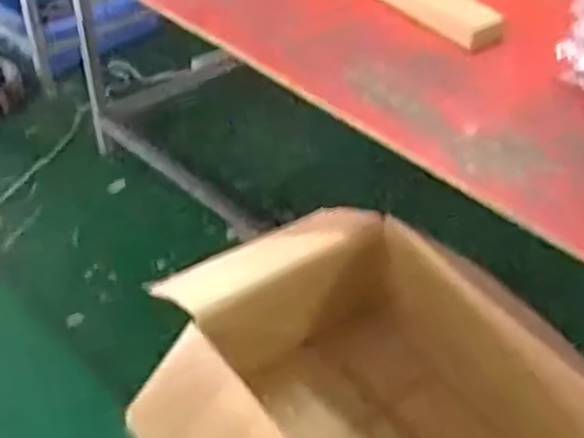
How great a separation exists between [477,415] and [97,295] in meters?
1.177

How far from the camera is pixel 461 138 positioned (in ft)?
4.978

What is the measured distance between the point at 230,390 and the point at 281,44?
3.920 ft

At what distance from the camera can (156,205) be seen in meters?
2.644

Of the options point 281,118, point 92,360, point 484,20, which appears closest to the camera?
point 484,20

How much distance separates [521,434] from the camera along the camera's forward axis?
1.407 meters

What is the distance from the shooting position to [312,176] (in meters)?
2.416

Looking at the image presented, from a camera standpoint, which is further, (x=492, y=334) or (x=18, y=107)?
(x=18, y=107)

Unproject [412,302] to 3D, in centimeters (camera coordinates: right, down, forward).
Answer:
(25.3, 17.4, 158.8)

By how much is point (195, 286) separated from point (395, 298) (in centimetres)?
43.4

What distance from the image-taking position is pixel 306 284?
1.579 metres

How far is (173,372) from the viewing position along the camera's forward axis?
134.5 cm

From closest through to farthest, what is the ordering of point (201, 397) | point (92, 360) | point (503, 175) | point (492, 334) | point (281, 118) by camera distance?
point (201, 397) < point (492, 334) < point (503, 175) < point (92, 360) < point (281, 118)

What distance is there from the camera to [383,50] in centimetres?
197.1

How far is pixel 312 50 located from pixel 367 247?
727mm

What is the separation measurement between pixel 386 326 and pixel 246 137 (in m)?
1.048

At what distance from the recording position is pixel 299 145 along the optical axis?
7.870 feet

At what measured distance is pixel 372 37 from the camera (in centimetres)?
200.1

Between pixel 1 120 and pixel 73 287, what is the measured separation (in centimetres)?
69.8

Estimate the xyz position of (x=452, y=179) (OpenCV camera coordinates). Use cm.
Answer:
(30.7, -7.4, 146.9)

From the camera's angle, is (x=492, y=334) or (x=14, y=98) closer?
(x=492, y=334)

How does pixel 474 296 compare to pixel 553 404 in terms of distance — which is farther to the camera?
pixel 474 296

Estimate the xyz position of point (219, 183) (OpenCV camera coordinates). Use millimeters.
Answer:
(-240, -117, 2590)
